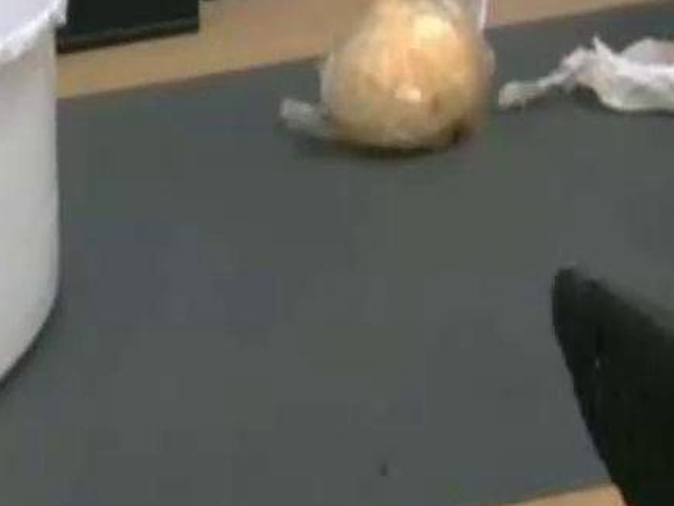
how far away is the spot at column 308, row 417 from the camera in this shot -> approx. 24.5 centimetres
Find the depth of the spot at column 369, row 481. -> approx. 22.3 centimetres
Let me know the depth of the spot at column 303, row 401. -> approx. 25.0 centimetres
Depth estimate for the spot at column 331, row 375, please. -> approx. 26.3 centimetres
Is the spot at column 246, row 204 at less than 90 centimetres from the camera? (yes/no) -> yes
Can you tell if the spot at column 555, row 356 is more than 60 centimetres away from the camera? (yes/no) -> no
